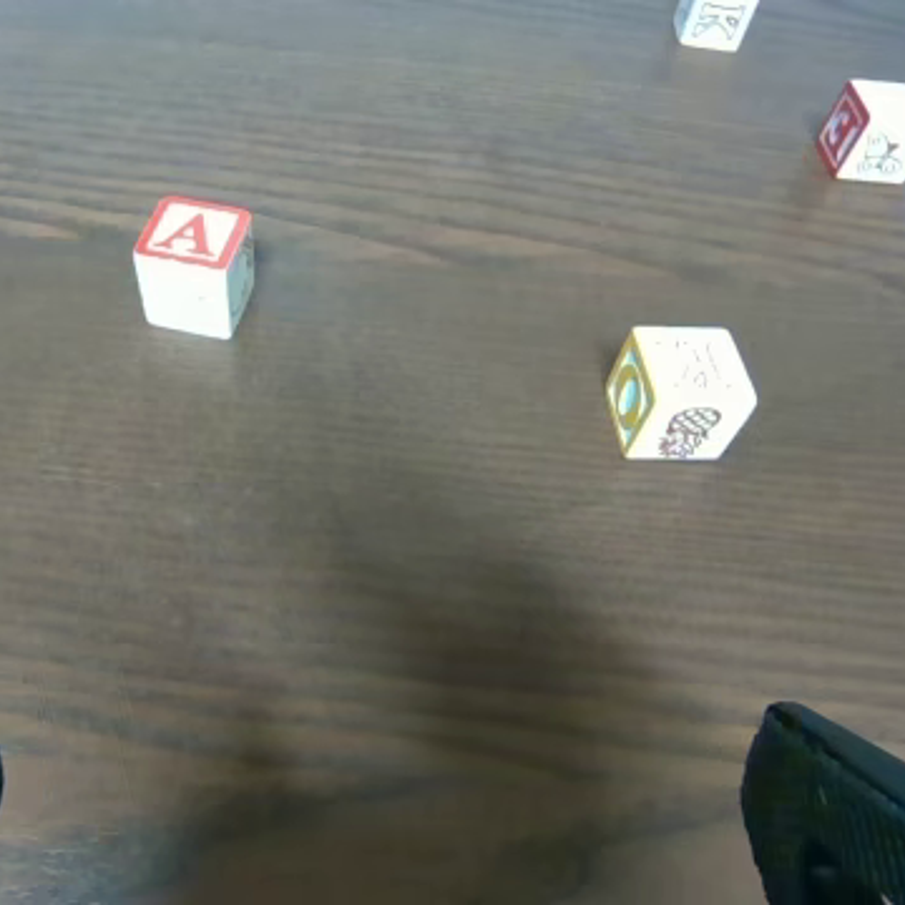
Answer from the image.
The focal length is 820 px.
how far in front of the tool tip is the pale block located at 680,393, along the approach Approximately 144 mm
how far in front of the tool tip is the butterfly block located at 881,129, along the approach Approximately 281 mm
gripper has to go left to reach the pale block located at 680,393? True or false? False
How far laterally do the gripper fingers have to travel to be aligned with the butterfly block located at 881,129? 208 mm right
